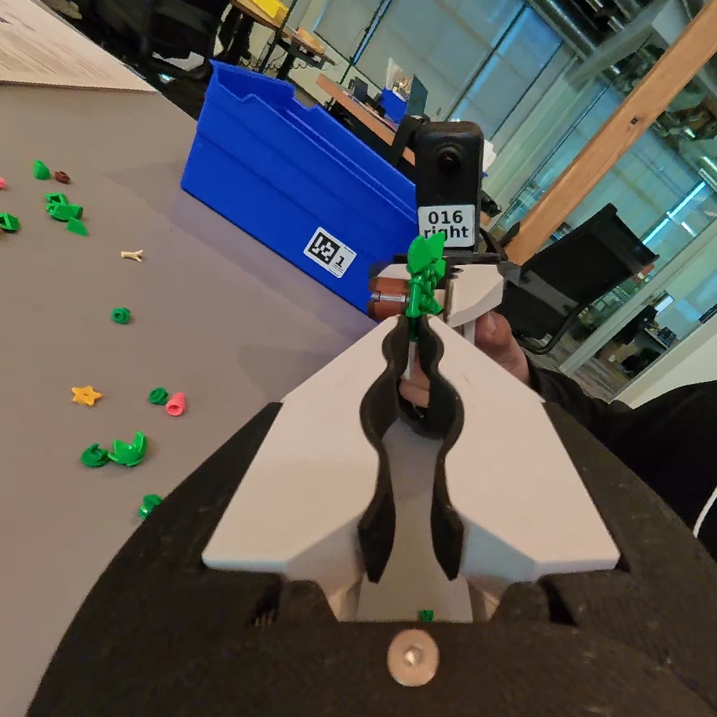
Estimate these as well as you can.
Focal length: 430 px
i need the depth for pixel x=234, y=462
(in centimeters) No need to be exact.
8 cm
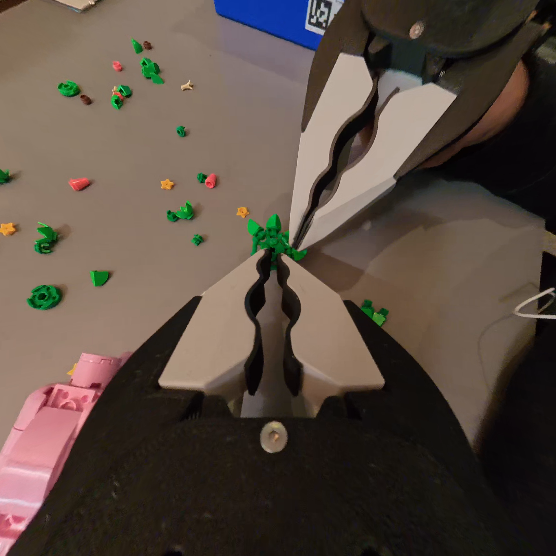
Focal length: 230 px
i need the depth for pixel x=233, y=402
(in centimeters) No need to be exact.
7 cm
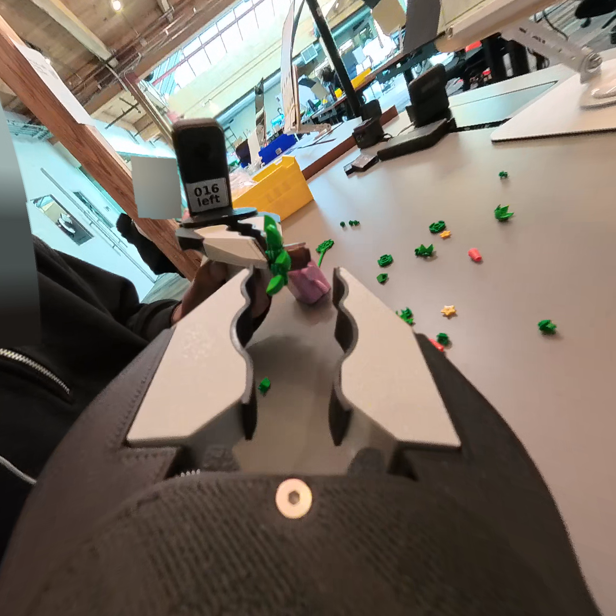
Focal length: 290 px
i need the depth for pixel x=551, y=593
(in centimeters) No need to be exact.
5 cm
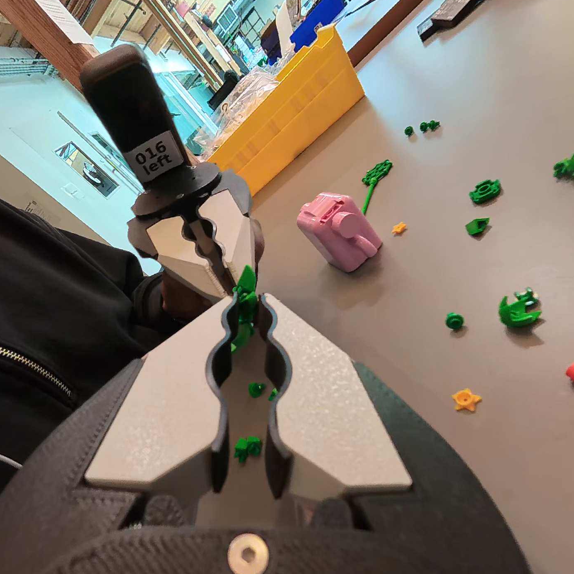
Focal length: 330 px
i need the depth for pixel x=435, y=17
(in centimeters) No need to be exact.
52 cm
